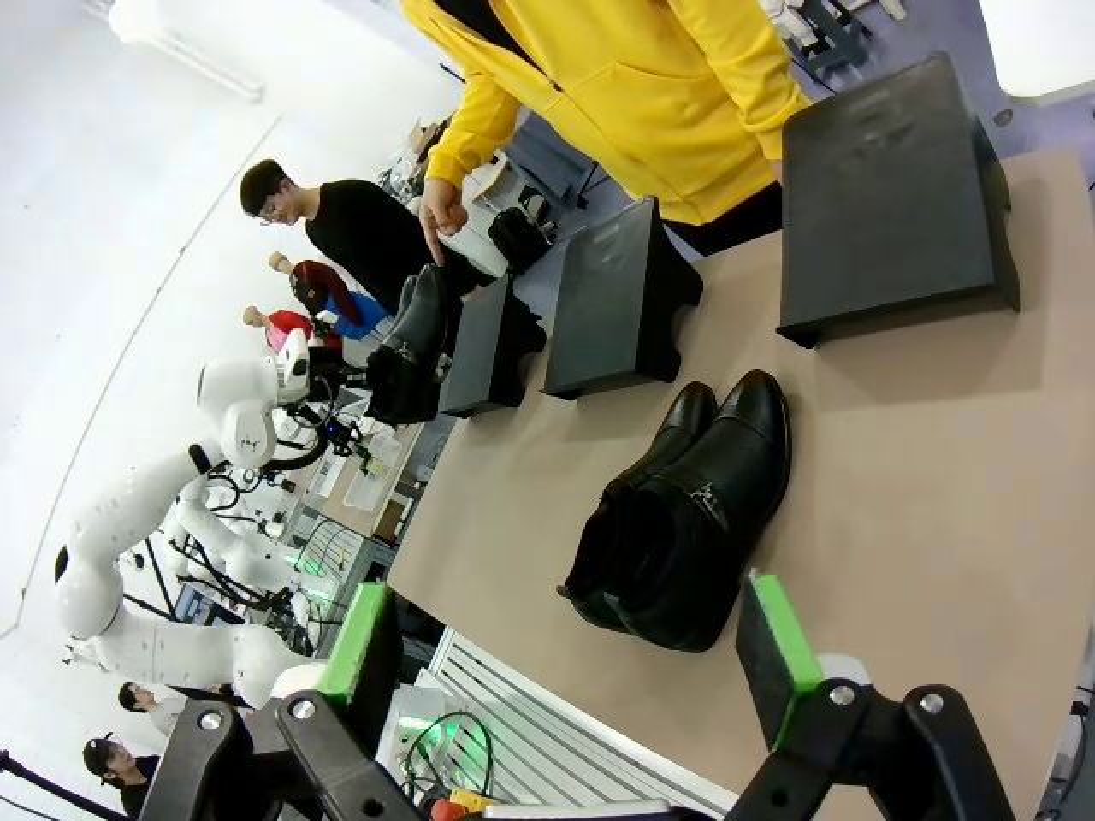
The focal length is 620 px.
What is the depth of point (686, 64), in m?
0.69
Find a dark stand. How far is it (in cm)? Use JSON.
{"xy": [500, 334], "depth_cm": 109.5}
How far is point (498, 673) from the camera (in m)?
1.00
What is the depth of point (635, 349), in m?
0.72
